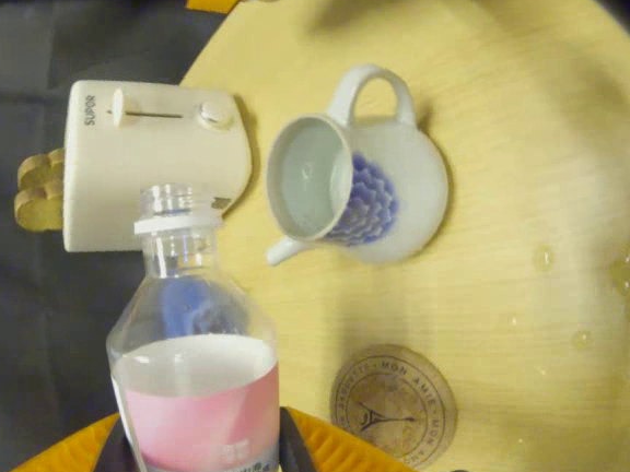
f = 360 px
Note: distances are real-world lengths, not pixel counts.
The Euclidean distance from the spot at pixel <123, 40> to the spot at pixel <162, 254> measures 530 millimetres.
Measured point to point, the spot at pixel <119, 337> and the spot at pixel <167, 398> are 27 millimetres apart.
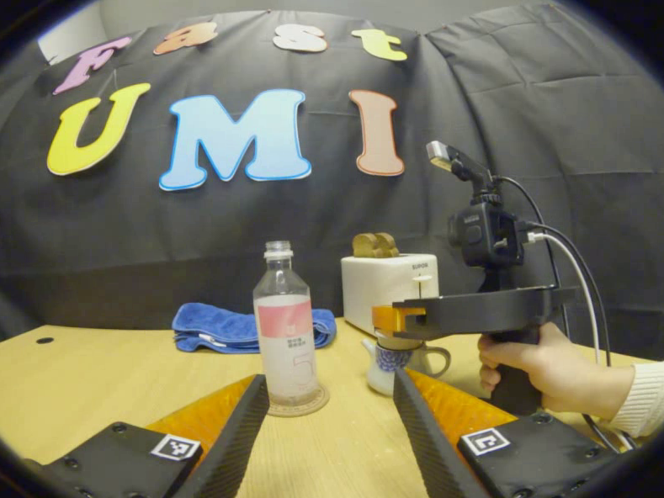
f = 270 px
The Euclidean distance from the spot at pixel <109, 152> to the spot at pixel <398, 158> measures 798 millimetres.
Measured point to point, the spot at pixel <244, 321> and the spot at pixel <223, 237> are 226 millimetres apart.
